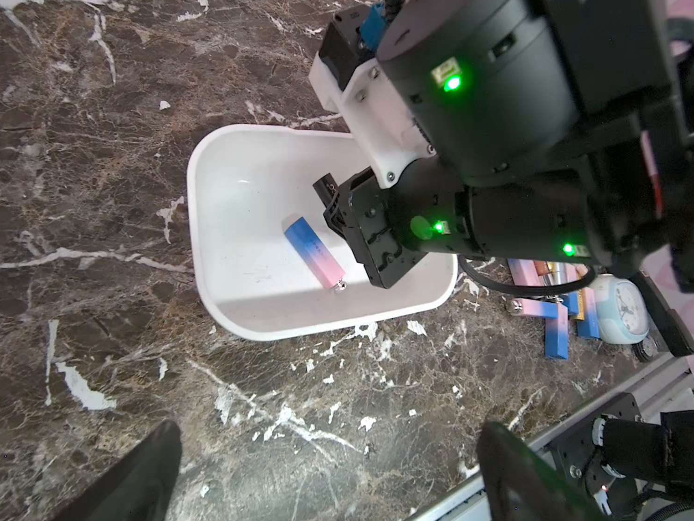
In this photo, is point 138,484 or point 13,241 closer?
point 138,484

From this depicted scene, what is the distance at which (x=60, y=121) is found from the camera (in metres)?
0.252

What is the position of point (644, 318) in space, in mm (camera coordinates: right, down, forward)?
(467, 85, 520)

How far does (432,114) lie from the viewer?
0.106 m

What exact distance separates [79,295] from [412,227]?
25.3 cm

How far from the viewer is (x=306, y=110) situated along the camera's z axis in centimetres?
36.8

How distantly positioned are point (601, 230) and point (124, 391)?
305 millimetres

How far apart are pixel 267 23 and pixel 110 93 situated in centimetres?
20.0

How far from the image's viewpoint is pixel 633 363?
0.534 metres

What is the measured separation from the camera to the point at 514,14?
83 millimetres

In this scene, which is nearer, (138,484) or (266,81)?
(138,484)

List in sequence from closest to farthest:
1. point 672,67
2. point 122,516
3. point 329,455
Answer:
1. point 122,516
2. point 672,67
3. point 329,455

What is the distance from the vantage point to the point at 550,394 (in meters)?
0.432

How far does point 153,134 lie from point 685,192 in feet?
1.153

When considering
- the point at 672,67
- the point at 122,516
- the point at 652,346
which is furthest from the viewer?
the point at 652,346

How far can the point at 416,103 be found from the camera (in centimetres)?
10.7

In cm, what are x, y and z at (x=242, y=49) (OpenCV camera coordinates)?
(-12.0, -22.5, 34.9)

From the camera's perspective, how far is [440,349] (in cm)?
37.1

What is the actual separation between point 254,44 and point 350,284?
28.3 centimetres

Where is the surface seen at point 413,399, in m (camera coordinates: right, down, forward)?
(0.069, 0.139, 0.339)

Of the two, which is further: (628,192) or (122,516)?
(628,192)

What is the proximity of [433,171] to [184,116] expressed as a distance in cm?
25.7

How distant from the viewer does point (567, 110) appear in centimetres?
9.7
